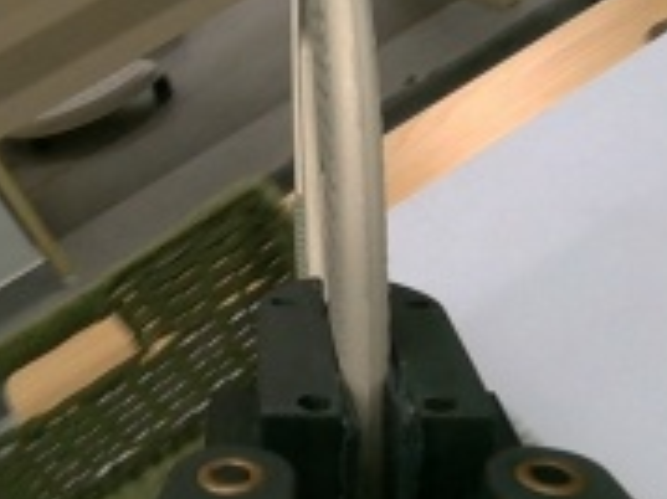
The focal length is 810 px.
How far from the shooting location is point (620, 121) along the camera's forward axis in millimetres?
541

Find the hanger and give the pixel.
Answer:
(337,135)

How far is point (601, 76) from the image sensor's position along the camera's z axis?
57.8 centimetres

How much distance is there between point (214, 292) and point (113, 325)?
0.168m

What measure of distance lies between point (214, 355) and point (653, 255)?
0.793 feet

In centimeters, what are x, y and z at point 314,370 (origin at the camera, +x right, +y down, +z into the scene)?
(-0.2, 1.3, 8.7)

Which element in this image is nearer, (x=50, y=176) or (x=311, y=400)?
(x=311, y=400)

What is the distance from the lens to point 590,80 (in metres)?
0.579

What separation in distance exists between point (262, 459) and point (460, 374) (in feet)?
0.082

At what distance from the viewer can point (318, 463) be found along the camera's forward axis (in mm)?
79

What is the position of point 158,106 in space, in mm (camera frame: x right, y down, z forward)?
(-440, -356, 2011)

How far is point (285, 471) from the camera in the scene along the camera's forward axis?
0.072m

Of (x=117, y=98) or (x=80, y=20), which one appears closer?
(x=80, y=20)

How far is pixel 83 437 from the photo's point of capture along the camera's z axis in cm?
39.7

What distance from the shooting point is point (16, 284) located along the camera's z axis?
152.1cm

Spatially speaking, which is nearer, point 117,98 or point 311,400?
point 311,400

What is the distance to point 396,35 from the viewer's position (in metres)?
1.953

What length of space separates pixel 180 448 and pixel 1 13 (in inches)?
45.12
